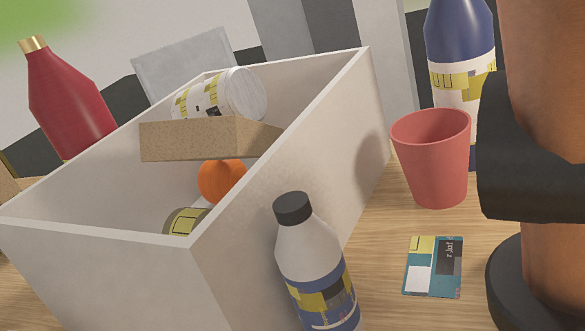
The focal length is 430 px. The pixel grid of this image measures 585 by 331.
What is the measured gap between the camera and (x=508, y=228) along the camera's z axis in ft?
1.481

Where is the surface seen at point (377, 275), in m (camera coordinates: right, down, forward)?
(0.089, 0.116, 0.449)

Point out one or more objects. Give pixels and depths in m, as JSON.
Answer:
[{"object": "card", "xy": [434, 267], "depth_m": 0.434}, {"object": "box", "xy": [205, 138], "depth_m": 0.405}, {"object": "cup", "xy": [434, 161], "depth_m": 0.466}, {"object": "bottle", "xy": [314, 267], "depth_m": 0.337}]

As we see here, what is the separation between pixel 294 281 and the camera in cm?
34.8

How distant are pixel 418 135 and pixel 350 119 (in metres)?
0.093

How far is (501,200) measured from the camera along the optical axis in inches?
10.89

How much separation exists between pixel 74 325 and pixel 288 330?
10.58 inches

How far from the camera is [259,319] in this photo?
1.168 feet

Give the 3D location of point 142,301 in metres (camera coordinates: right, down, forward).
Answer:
(-0.130, 0.117, 0.369)

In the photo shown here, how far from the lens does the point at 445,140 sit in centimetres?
45.0

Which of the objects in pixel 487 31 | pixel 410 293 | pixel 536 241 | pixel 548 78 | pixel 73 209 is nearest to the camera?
pixel 548 78

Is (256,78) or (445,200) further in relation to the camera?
(256,78)

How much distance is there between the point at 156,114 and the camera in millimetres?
631

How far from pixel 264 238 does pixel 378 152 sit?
0.952 feet

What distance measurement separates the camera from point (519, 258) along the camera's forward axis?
1.213ft

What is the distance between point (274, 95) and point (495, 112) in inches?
17.58

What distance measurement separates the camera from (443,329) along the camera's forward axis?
372mm
